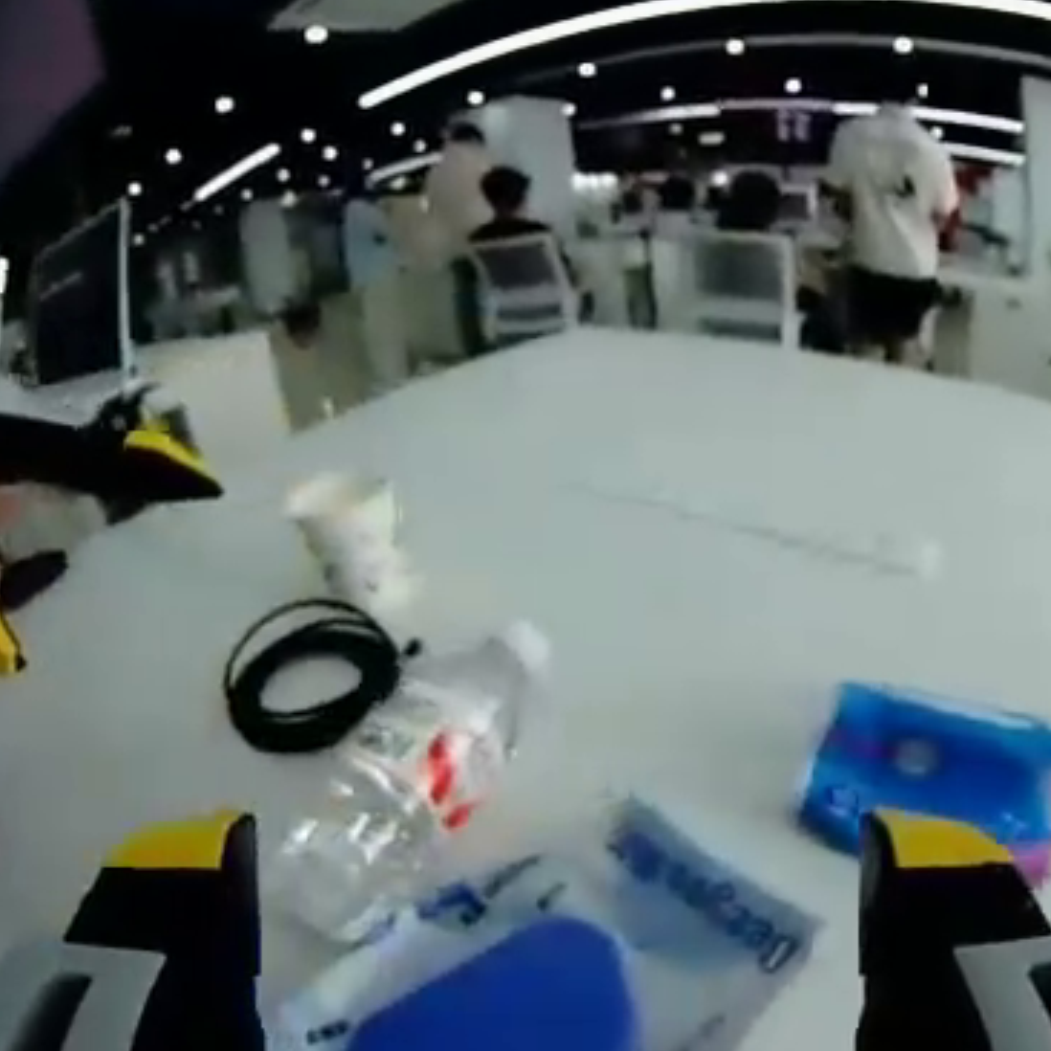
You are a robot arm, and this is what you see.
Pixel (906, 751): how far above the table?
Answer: Roughly 2.1 cm
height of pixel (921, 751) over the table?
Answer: Roughly 2.2 cm
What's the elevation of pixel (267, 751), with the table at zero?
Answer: Roughly 0.0 cm
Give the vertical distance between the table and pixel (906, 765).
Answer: Roughly 1.6 cm
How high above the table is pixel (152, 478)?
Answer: Roughly 16.2 cm
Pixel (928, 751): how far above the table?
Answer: Roughly 2.3 cm
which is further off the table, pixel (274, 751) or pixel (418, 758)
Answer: Pixel (418, 758)
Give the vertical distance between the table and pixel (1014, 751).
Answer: Roughly 3.1 cm
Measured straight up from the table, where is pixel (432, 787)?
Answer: Roughly 4.2 cm
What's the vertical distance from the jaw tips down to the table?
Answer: Roughly 11.3 cm
